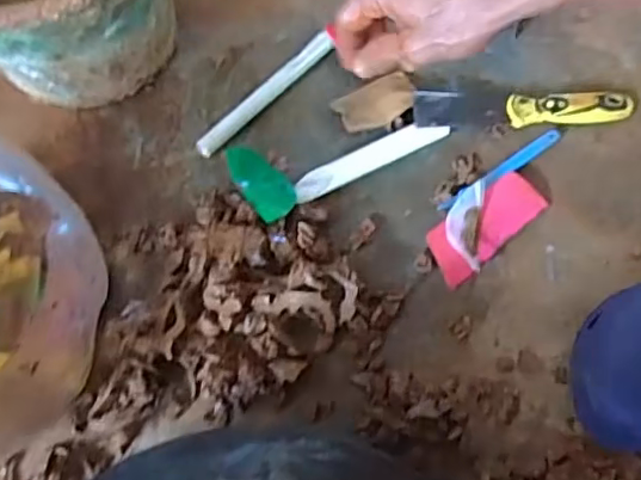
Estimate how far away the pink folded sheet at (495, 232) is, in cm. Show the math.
Edge pixels: (436, 264), (539, 188)
Real span ≈ 10.5 cm
Apparent span = √((539 - 436)² + (264 - 188)²) = 128 px
Focal length ≈ 670 px
Distance = focal length × real span / apparent span = 670 × 10.5 / 128 = 55.0 cm
